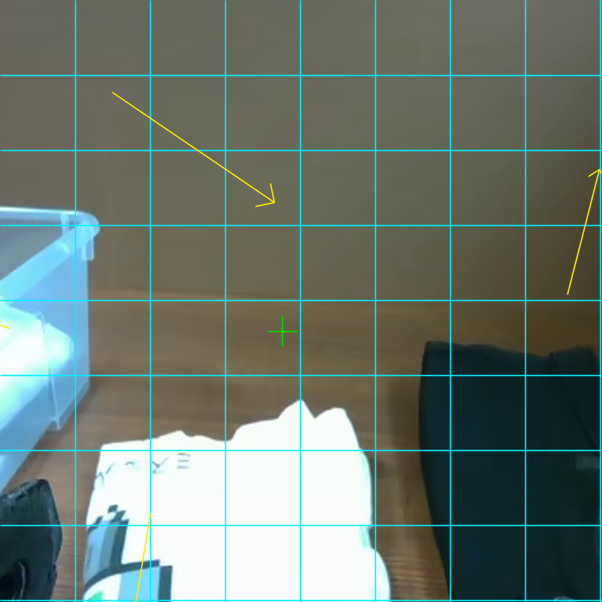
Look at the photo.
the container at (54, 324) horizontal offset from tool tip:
19.0 centimetres to the left
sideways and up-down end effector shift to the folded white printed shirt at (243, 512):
5.4 centimetres to the left and 15.5 centimetres down
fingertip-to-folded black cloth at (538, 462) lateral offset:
11.8 centimetres to the right
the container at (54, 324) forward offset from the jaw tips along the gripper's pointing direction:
25.4 centimetres
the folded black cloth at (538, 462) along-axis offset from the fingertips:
19.9 centimetres
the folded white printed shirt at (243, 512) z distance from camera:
30.0 centimetres
